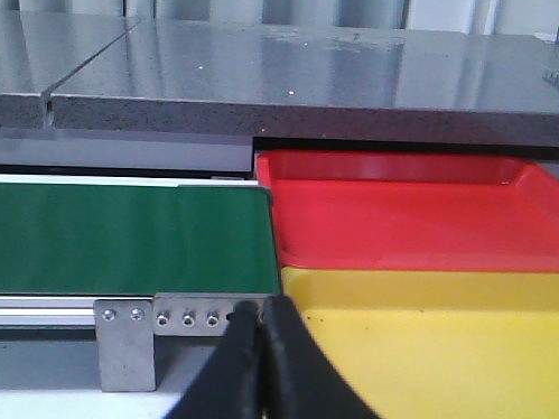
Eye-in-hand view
Which lies at a shorter distance from the camera: pixel column 250, row 409 or pixel column 110, row 248? Tell me briefly. Closer: pixel column 250, row 409
Which lies at a shorter distance from the camera: pixel column 231, row 323 or pixel column 418, row 14? Tell me briefly. Closer: pixel column 231, row 323
Which lies at a shorter distance from the camera: pixel column 458, row 34 or pixel column 219, row 391? Tell me briefly. Closer: pixel column 219, row 391
Compute the depth of pixel column 238, row 401 in camera coordinates. Tell me briefly. About 3.0 in from the camera.
How much distance lies between pixel column 418, row 14 and pixel column 238, row 401, point to point? Tell me briefly. approx 47.4 in
